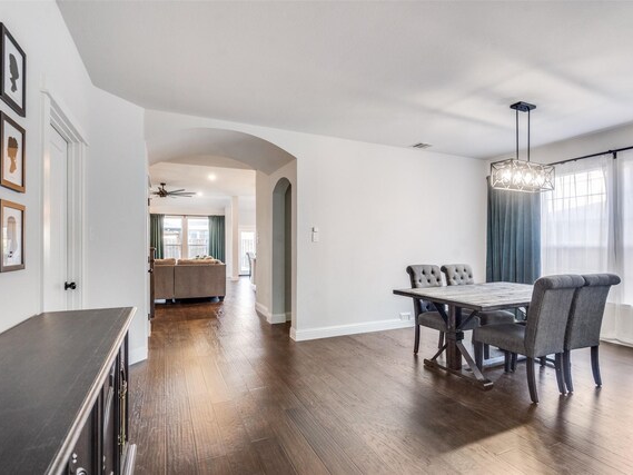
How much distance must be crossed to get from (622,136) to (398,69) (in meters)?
3.24

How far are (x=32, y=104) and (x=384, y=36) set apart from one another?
1998mm

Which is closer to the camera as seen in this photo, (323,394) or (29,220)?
(29,220)

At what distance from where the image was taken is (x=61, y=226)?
2.43 meters

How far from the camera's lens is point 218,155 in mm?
4629

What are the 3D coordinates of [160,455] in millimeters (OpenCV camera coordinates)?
(-881, 1232, 1888)

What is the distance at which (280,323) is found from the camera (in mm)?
4965

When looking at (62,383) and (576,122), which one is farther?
(576,122)

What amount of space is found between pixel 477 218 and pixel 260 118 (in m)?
3.83

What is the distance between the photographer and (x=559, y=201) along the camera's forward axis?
14.9 ft

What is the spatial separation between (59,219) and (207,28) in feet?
5.48

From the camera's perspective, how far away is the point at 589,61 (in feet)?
8.16

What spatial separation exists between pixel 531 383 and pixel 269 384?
2.05 meters

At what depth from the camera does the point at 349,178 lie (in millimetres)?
4480

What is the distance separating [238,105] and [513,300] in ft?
10.0

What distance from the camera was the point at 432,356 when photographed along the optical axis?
11.7 ft

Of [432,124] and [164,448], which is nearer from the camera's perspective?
[164,448]

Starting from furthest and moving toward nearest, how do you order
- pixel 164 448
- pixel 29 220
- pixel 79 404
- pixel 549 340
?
pixel 549 340 > pixel 164 448 > pixel 29 220 > pixel 79 404

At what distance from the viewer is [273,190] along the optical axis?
198 inches

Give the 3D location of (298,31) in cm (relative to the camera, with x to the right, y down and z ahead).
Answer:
(-11, -131, 213)

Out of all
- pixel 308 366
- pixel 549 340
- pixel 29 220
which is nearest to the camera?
pixel 29 220

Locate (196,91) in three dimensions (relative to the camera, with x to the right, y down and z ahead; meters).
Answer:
(-1.07, -1.30, 2.97)

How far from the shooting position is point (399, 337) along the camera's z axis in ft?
14.1
